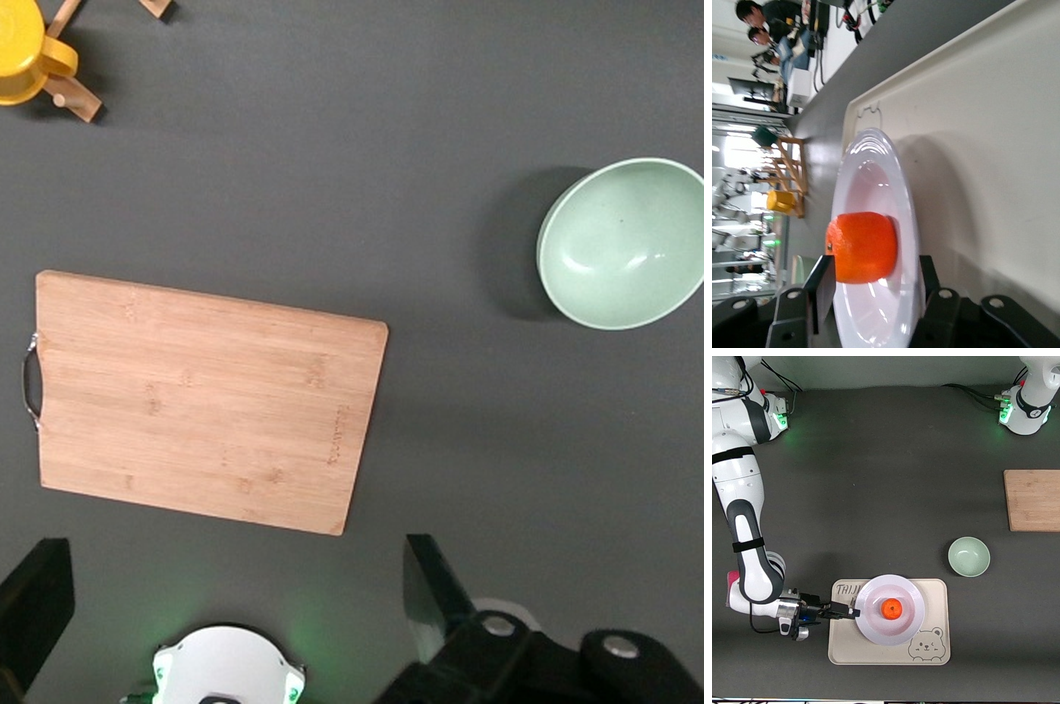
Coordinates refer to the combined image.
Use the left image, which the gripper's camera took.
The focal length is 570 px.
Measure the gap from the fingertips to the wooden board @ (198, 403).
~40.1cm
